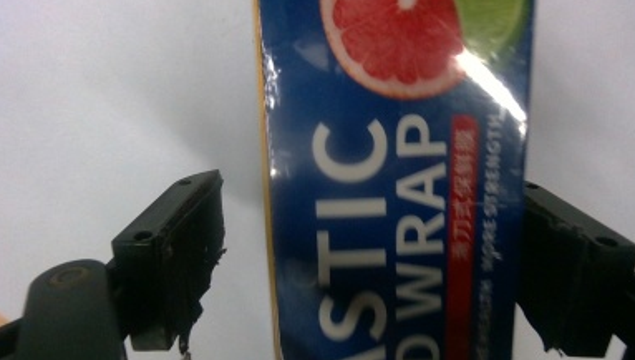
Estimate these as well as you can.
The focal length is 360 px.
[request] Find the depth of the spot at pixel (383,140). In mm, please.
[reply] The spot at pixel (383,140) has a depth from the camera of 66 millimetres.
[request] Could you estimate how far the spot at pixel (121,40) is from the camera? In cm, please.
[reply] The spot at pixel (121,40) has a depth from the camera of 11.3 centimetres.
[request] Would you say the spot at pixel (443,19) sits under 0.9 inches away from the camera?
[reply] No
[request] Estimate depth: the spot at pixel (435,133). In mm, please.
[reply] The spot at pixel (435,133) appears at a camera distance of 66 millimetres.
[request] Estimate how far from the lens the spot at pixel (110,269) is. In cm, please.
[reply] Along the camera's viewing axis, the spot at pixel (110,269) is 6.5 centimetres out.
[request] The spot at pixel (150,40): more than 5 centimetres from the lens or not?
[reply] Yes
